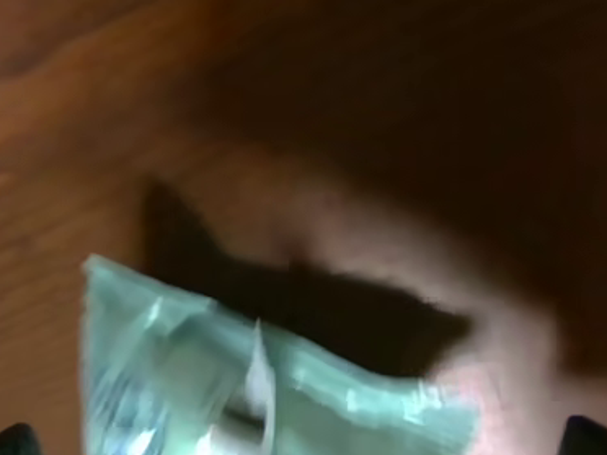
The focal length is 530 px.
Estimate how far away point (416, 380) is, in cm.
11.9
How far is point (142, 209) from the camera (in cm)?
12.7
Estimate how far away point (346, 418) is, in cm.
10.9
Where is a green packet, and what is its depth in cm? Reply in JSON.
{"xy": [253, 439], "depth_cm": 10.3}
